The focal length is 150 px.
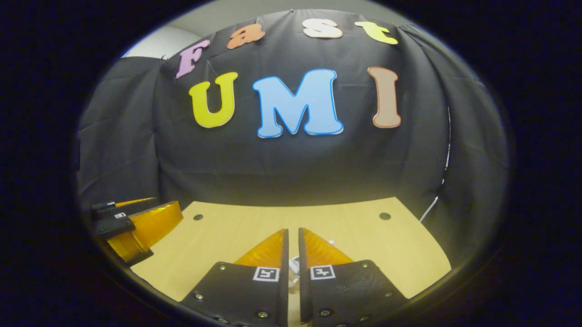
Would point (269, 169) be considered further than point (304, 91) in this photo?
Yes

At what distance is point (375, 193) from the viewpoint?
606mm

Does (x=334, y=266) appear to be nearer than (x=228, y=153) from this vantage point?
Yes

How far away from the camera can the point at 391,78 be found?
39.0cm

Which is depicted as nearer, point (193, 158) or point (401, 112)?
point (401, 112)

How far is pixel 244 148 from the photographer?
59.0cm

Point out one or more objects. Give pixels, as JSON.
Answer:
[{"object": "toothbrush", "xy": [294, 266]}, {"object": "thin white cable", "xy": [429, 208]}]

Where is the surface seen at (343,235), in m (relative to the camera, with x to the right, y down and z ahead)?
(0.178, 0.262, 0.423)

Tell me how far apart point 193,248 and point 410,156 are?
994mm

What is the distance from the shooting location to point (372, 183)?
1.926ft

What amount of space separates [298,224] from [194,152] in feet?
2.074

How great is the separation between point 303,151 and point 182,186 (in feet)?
2.575

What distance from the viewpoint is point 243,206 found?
65.8 cm

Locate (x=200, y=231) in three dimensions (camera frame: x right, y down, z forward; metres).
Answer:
(-0.373, 0.301, 0.454)

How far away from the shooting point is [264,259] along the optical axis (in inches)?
3.30

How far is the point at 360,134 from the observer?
0.514m

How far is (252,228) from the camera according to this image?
0.498m

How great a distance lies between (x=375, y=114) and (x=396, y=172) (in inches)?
12.54
